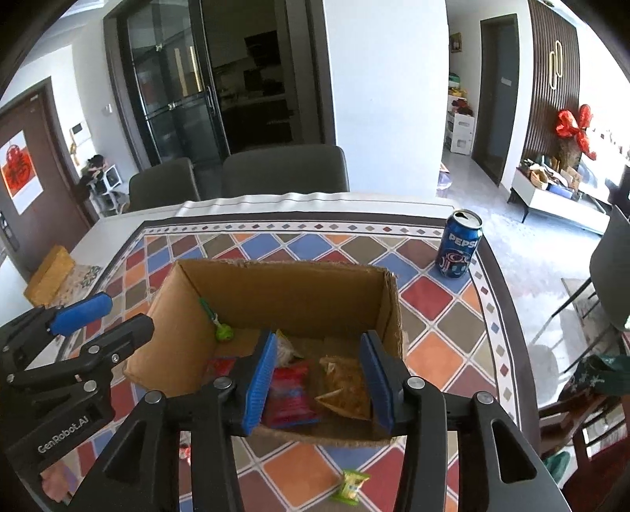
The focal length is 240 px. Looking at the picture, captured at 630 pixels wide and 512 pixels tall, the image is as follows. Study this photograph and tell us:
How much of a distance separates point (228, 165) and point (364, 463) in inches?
29.61

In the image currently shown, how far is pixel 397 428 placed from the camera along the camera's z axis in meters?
0.064

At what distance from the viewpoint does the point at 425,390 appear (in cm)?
7.1

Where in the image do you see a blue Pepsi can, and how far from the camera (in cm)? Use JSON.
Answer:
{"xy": [459, 245], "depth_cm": 32.7}

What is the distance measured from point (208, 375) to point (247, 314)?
0.342ft

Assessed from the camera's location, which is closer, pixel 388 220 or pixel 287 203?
pixel 388 220

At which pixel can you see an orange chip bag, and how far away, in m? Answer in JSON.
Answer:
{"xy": [347, 386], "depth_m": 0.239}

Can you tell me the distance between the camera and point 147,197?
77.6 centimetres

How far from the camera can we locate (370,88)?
930 millimetres

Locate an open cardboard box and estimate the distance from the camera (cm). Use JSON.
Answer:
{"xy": [284, 292], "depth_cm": 25.3}

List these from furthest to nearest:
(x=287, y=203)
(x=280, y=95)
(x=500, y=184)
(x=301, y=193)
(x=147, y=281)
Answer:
(x=280, y=95) > (x=500, y=184) > (x=301, y=193) > (x=287, y=203) > (x=147, y=281)

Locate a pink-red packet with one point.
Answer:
[289, 394]

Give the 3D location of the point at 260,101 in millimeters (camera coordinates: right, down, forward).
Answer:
(-759, -2251, 2570)

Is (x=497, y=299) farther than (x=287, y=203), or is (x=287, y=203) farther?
(x=287, y=203)

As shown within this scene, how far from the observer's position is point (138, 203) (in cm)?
78.3

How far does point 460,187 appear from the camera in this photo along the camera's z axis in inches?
80.28

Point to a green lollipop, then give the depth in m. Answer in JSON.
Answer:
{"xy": [223, 331], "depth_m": 0.314}

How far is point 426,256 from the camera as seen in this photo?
424mm

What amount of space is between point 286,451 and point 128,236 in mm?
773

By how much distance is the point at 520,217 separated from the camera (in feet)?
5.438

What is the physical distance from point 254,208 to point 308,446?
0.543 m

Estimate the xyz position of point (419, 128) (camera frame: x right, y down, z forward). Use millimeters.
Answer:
(532, -752, 1043)

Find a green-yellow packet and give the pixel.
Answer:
(351,486)
